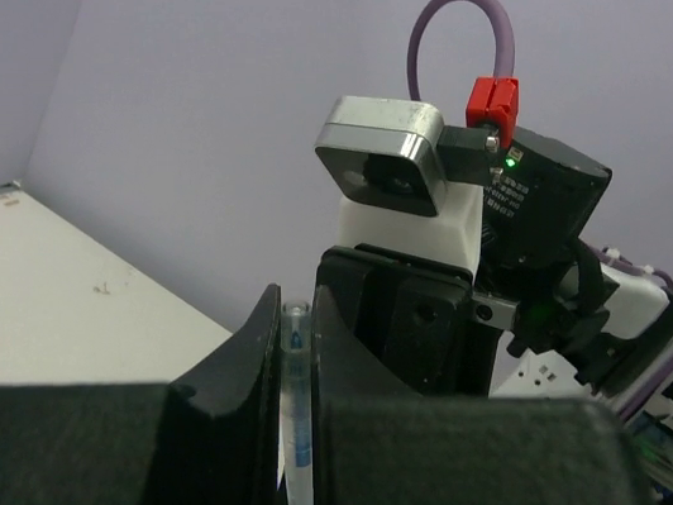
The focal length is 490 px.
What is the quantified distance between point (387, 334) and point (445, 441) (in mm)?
151

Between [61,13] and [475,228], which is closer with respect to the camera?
[475,228]

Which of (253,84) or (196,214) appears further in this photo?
(196,214)

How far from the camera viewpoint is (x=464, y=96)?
2.233ft

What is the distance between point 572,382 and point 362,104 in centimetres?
43.1

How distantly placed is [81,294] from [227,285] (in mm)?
230

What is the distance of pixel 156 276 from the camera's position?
869 millimetres

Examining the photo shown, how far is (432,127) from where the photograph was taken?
0.159 metres

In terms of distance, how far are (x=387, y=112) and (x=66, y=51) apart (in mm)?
829

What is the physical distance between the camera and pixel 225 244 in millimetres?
825

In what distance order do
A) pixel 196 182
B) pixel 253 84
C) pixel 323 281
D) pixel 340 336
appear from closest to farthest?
pixel 340 336 → pixel 323 281 → pixel 253 84 → pixel 196 182

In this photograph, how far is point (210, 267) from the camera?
0.843 metres

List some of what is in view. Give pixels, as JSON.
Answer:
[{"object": "pen", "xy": [295, 413]}]

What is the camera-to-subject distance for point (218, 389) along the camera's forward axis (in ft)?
0.239

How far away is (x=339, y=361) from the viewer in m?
0.089

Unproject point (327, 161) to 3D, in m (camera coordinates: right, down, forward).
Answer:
(-0.004, -0.033, 0.177)

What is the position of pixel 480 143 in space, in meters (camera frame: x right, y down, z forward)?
(0.046, -0.035, 0.159)

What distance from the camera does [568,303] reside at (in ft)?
0.921
